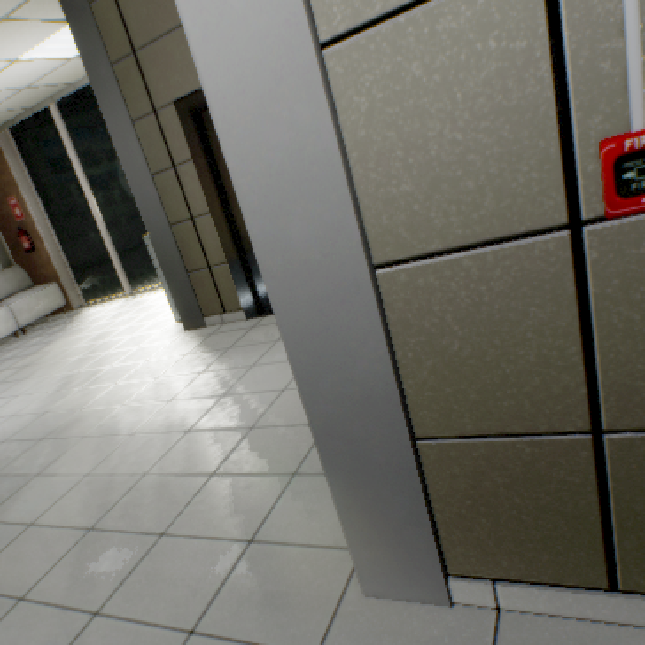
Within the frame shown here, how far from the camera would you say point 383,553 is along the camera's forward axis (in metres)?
1.79

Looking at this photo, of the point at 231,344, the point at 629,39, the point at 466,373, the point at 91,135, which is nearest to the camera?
the point at 629,39

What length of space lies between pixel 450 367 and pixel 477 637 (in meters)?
0.83

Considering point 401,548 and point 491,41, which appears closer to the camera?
point 491,41

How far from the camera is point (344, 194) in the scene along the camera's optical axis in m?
1.42

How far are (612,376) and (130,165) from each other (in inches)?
205

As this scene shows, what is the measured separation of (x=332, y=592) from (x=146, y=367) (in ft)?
12.5

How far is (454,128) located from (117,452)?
304cm

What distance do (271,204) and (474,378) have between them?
672 mm

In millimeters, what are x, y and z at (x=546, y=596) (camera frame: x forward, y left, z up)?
(1662, -630, -793)

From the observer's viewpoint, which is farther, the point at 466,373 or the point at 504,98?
the point at 466,373

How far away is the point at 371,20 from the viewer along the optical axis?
1.30m

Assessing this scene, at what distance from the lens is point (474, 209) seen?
4.50ft

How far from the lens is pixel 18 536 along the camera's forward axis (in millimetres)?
2824

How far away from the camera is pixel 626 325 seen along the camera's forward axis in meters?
1.36

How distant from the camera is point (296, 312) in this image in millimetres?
1572

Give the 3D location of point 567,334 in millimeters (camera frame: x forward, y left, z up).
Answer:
(1403, -537, -40)

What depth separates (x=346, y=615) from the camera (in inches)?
71.8

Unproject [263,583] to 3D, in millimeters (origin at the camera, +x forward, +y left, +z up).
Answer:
(2053, 229, -1006)

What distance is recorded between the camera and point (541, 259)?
1364 mm

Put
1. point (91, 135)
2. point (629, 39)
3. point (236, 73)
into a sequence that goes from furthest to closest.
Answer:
point (91, 135), point (236, 73), point (629, 39)

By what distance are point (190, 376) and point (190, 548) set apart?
240 cm
